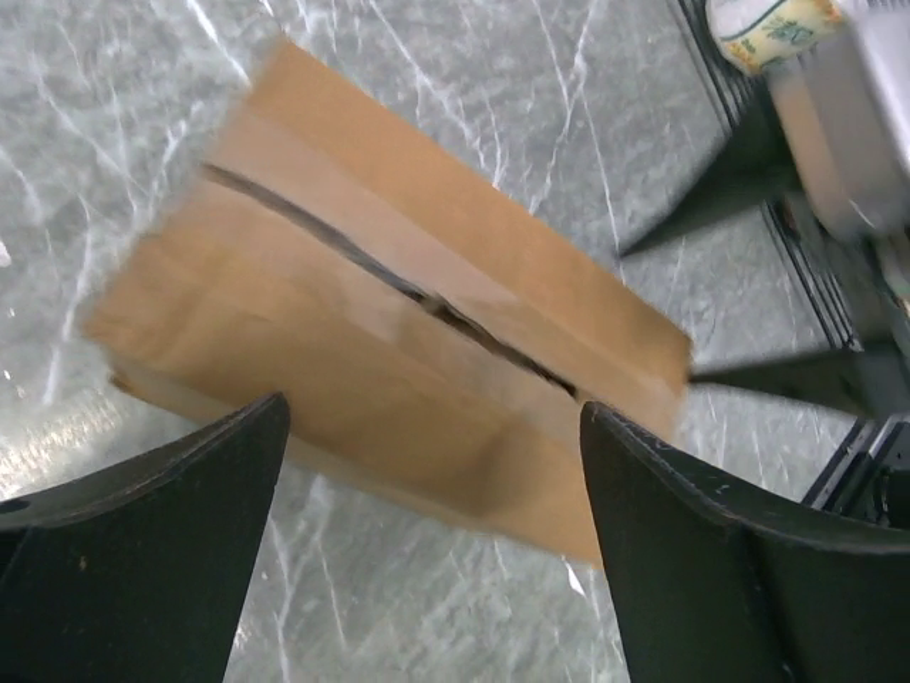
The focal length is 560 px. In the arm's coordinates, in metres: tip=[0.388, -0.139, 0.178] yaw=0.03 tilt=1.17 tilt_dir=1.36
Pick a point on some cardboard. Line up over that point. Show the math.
Cardboard: at (339, 269)
Where the gripper would land: (396, 418)
Offset right in the picture ≈ -0.021 m
Offset up in the picture ≈ 0.043 m
Picture right, in the arm's axes = (cos(yaw), sin(yaw)) = (cos(0.03), sin(0.03)) = (1.000, 0.030)
Picture up, in the arm's axes = (-sin(yaw), cos(yaw)) = (-0.030, 1.000)
Move = offset right · picture right + offset up · picture up = -0.021 · (1.000, 0.030) + 0.043 · (-0.030, 1.000) = (-0.022, 0.042) m
Goal = tip + move = (0.388, -0.139) + (-0.022, 0.042) = (0.366, -0.097) m
Length of the move = √((-0.022)² + 0.042²) = 0.047 m
Lined up to begin with (within 0.02 m)? 0.047 ≥ 0.02, so no
